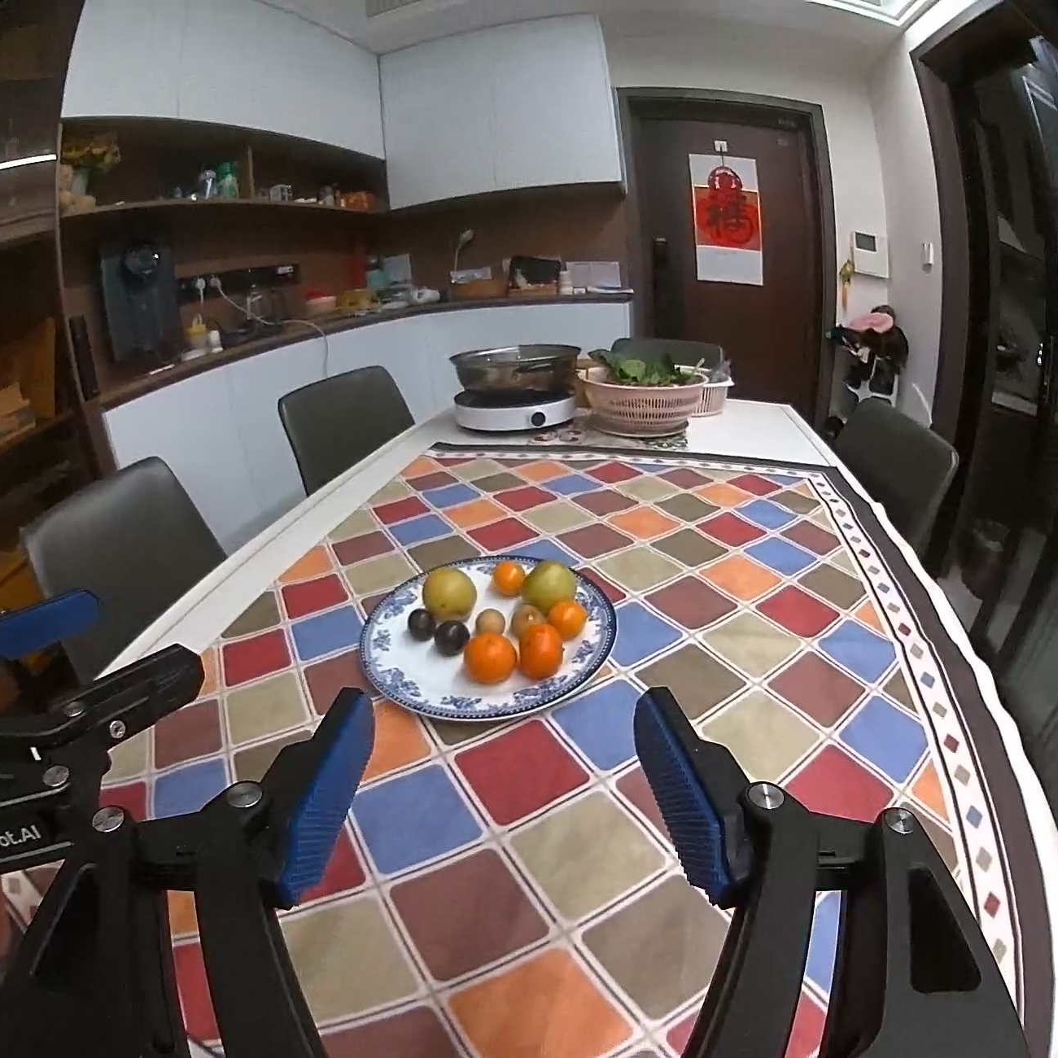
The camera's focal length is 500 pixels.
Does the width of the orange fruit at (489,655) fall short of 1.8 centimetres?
No

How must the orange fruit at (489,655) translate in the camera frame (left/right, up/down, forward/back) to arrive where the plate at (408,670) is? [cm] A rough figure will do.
Left by 7 centimetres, down by 2 centimetres, forward by 3 centimetres

